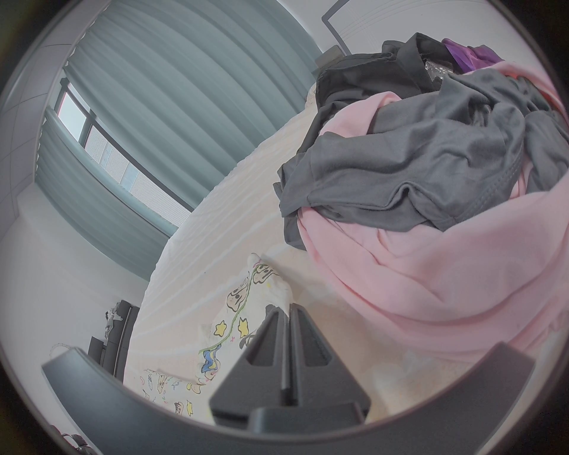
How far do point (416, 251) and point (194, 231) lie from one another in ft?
2.29

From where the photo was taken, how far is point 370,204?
10.0 centimetres

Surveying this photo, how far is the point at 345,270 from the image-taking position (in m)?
0.10

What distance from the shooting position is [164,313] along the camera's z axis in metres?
0.33

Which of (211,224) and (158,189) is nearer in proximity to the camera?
(211,224)

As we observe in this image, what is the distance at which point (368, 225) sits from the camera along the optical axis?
0.340 feet

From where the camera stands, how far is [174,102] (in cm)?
79.3

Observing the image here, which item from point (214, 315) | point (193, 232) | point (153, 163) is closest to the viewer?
point (214, 315)

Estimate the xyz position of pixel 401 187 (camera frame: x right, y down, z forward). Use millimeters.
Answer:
(79, -27, 85)

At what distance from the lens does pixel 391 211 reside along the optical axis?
9.3 cm

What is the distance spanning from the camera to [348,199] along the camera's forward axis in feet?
0.36

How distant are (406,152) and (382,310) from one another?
10.5 cm

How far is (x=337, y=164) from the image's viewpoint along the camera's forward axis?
11.3 centimetres

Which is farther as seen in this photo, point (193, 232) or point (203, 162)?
point (203, 162)

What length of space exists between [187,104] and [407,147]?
4.589 feet

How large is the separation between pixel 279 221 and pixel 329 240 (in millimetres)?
118

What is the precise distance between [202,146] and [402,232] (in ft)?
4.49

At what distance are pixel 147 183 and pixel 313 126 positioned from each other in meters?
1.73

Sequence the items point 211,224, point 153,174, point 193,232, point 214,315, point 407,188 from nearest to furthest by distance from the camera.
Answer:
point 407,188 → point 214,315 → point 211,224 → point 193,232 → point 153,174

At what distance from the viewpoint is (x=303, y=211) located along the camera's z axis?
148 mm

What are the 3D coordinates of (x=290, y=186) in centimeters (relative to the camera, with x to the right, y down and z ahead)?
(0.7, -3.9, 14.6)

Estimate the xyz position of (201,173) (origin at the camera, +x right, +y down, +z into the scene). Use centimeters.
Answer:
(-69.7, -45.7, 117.2)

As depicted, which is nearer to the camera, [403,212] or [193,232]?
[403,212]
